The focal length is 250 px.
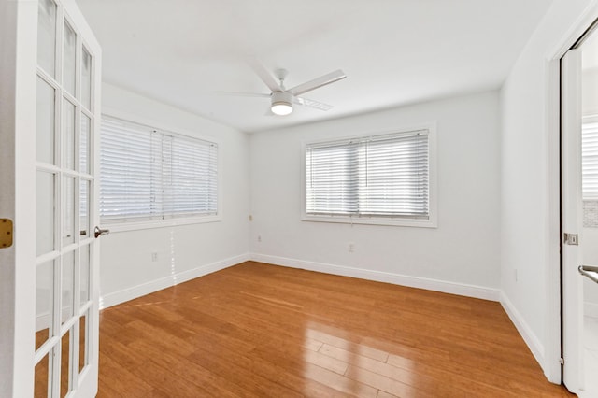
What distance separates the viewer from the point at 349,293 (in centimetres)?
315

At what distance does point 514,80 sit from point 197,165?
154 inches

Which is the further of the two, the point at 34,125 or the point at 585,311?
the point at 585,311

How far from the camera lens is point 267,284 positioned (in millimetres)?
3490

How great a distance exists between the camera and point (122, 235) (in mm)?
2965

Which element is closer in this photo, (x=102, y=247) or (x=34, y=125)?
(x=34, y=125)

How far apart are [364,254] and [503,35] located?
277cm

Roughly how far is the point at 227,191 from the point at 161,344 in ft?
8.77

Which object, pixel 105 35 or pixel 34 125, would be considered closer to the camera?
pixel 34 125

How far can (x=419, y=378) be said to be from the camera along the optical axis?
5.46 feet

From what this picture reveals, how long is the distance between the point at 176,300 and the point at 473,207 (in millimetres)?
3654

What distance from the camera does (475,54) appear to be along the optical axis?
2.20 m

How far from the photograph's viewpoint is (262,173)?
15.5 ft

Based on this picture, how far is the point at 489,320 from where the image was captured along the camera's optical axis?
2424 mm

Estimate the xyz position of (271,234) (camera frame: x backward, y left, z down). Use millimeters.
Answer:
(-4609, 499, 634)

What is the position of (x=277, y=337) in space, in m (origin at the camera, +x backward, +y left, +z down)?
(-2.16, 0.19, 1.18)

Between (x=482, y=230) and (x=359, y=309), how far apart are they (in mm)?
1733

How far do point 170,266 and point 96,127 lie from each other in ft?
8.15

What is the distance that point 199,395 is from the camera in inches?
60.2

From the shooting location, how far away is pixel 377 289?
3299mm

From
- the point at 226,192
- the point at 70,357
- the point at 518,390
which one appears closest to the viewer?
the point at 70,357

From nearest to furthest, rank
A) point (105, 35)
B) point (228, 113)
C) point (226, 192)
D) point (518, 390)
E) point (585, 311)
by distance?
point (518, 390)
point (105, 35)
point (585, 311)
point (228, 113)
point (226, 192)

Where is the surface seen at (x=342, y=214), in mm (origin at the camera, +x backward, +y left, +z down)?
(-3928, -670, 238)
